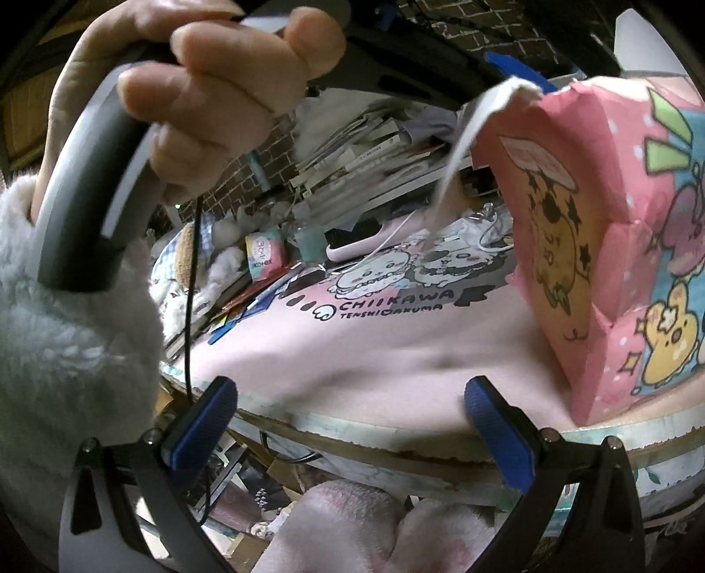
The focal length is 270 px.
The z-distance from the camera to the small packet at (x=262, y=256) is 469 mm.
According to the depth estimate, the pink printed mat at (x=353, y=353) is 211 mm from the camera.
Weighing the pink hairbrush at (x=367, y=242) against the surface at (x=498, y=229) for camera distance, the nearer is the surface at (x=498, y=229).
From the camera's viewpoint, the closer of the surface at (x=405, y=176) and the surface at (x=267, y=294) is the surface at (x=405, y=176).
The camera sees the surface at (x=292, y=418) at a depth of 176 mm.
